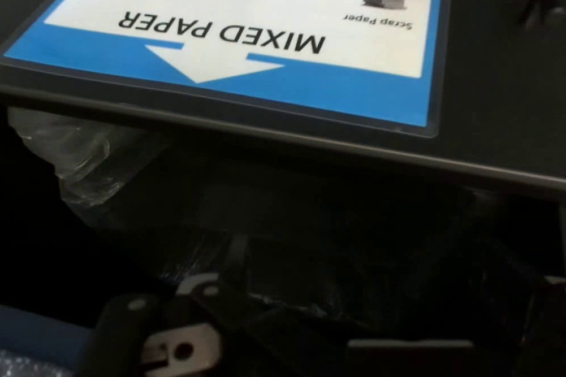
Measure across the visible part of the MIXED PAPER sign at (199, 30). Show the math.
Real size: about 28.3 cm
Endpoints: (42, 13), (437, 58)
Size in the image = sqrt((437 - 42)^2 + (58 - 13)^2) = 398 px
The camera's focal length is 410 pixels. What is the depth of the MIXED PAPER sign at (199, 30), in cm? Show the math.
Distance from the camera = focal length * real size / size in the image = 410 * 28.3 / 398 = 29.2 cm
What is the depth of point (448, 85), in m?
0.254
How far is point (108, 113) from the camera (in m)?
0.259
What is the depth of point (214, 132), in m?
0.249
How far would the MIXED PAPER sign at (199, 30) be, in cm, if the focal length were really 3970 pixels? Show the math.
Distance from the camera = focal length * real size / size in the image = 3970 * 28.3 / 398 = 282.3 cm
